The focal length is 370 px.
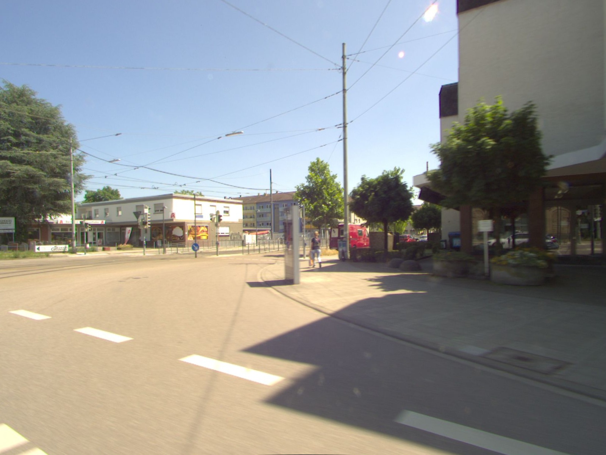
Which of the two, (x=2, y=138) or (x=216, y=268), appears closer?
(x=216, y=268)

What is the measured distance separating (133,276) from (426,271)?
11.4 meters

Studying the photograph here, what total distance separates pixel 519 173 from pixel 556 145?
5689 mm

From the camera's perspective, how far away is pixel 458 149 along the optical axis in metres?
9.95

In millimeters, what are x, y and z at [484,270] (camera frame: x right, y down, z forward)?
(5097, 1168, 10437)

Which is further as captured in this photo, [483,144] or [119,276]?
[119,276]

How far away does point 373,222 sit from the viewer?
18823 millimetres

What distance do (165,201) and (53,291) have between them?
42.0 metres

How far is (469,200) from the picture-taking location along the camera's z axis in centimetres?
1012

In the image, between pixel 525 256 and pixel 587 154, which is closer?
pixel 525 256

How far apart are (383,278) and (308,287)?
2610 millimetres

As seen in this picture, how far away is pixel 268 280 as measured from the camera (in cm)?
1277

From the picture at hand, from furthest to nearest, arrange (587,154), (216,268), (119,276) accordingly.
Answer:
(216,268), (119,276), (587,154)

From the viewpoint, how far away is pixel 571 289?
335 inches

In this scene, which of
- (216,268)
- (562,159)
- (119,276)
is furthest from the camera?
(216,268)

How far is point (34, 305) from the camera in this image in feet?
28.2

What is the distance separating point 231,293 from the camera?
10.2m

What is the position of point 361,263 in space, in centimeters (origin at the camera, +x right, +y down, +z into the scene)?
(278, 166, 1761)

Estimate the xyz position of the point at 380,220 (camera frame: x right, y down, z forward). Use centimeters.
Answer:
(396, -32, 1892)

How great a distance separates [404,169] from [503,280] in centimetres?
3529

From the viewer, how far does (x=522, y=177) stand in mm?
9892

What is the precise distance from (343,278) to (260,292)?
10.7 ft

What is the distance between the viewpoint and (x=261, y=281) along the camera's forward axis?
42.7ft
